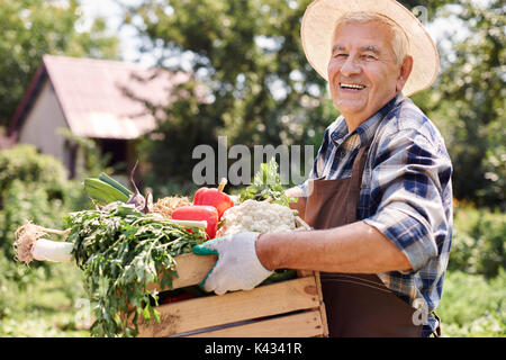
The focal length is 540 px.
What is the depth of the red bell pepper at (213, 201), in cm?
239.1
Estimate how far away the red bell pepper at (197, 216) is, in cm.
213.7
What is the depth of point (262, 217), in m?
2.094
